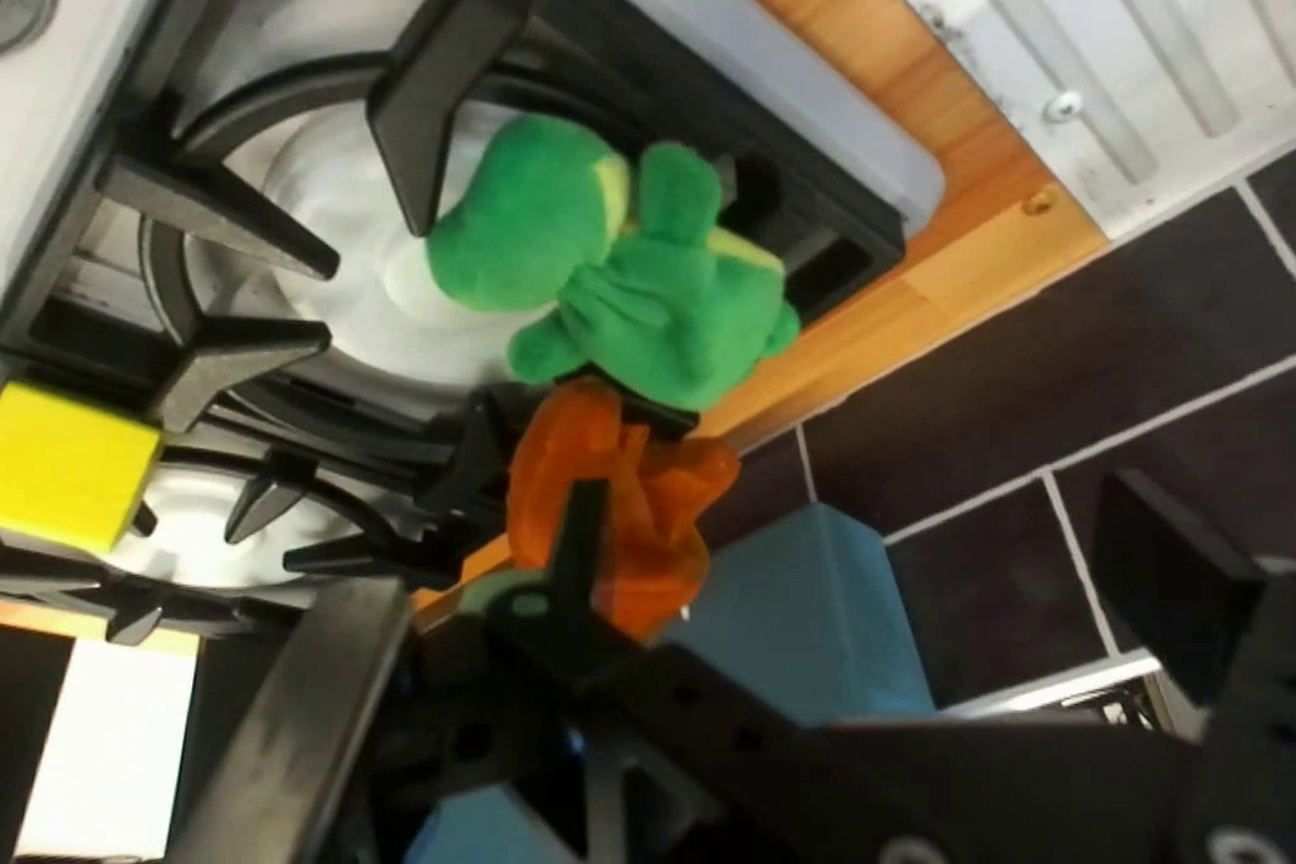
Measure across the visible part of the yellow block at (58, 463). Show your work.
Actual size ≈ 2.9 cm
Endpoints: (35, 536), (79, 402)
Apparent size = √((79 − 35)² + (536 − 402)²) = 141 px
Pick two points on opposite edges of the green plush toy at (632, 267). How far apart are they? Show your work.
Actual size ≈ 6.0 cm
Endpoints: (433, 233), (782, 293)
Apparent size = √((782 − 433)² + (293 − 233)²) = 354 px
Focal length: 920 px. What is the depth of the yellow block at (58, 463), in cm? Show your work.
Distance from the camera = focal length × actual size / apparent size = 920 × 2.9 / 141 = 18.9 cm
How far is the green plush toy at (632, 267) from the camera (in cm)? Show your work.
Distance from the camera = focal length × actual size / apparent size = 920 × 6.0 / 354 = 15.6 cm
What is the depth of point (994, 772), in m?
0.09
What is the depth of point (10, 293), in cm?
18.3
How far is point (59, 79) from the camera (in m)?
0.15
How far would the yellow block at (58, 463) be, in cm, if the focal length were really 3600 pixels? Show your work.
Distance from the camera = focal length × actual size / apparent size = 3600 × 2.9 / 141 = 74.0 cm
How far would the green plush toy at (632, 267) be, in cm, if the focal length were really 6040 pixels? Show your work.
Distance from the camera = focal length × actual size / apparent size = 6040 × 6.0 / 354 = 102.4 cm
